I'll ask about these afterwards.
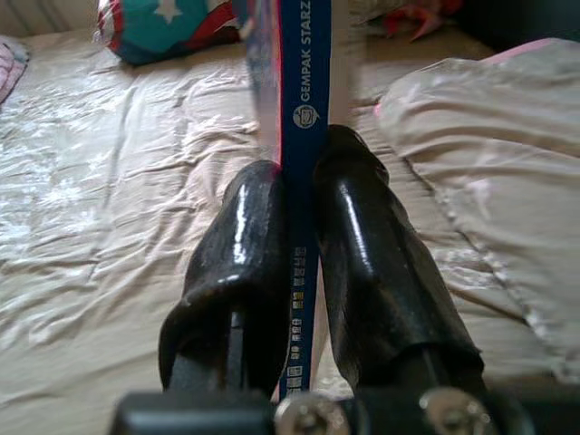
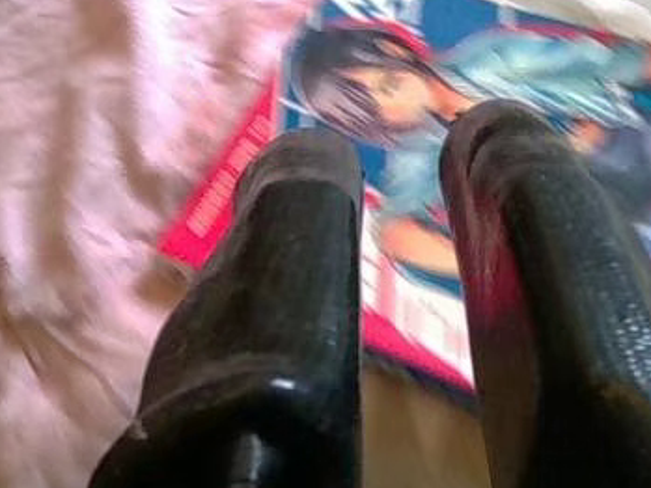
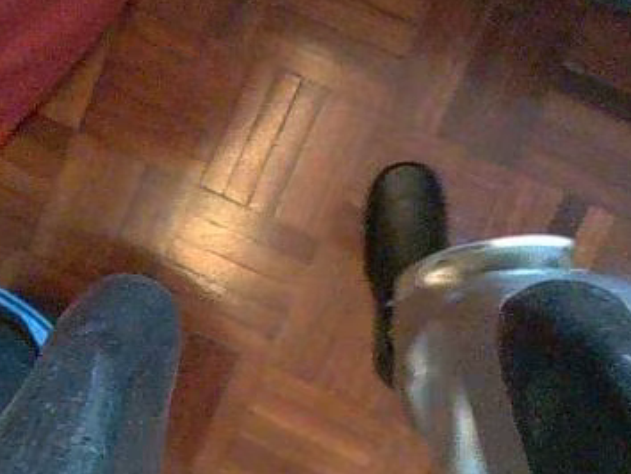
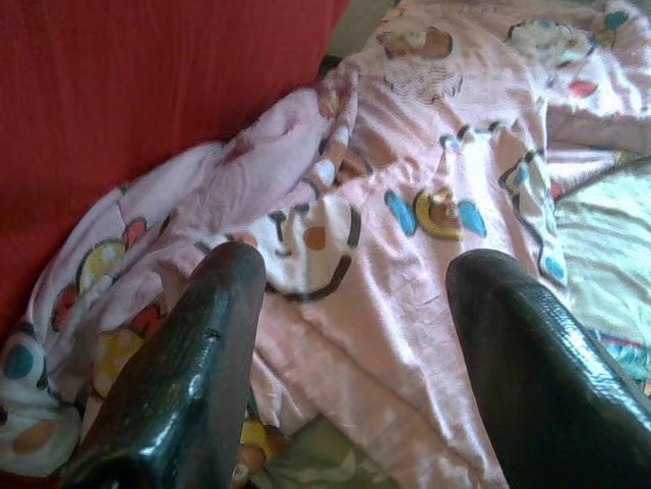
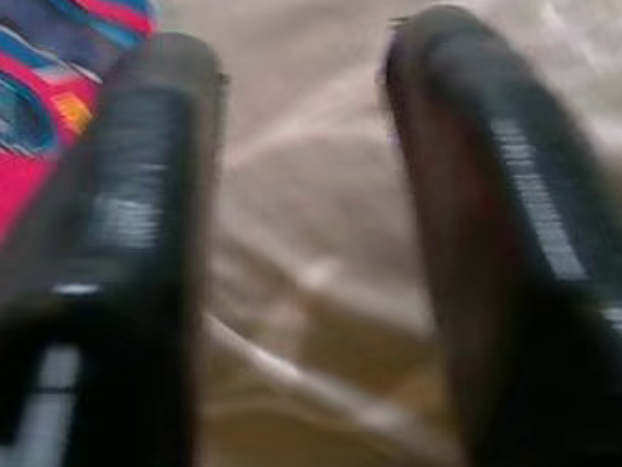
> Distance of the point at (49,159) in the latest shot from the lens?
184 mm
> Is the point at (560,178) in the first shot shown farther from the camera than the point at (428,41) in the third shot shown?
no
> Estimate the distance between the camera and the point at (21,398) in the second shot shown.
236 mm
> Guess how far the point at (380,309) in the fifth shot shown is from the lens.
189 mm
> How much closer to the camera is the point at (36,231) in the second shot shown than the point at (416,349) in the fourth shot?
131 mm
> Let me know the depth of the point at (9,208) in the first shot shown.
686 mm
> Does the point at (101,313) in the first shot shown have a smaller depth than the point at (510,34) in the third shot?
yes
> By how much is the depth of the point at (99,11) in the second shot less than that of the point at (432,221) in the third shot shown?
344 mm
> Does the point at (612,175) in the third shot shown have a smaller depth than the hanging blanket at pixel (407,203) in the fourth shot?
no
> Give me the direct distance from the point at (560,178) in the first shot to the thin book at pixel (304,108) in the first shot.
485 mm
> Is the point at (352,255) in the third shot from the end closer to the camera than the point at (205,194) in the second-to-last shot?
no
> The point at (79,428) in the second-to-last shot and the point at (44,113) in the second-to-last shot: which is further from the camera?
the point at (79,428) in the second-to-last shot
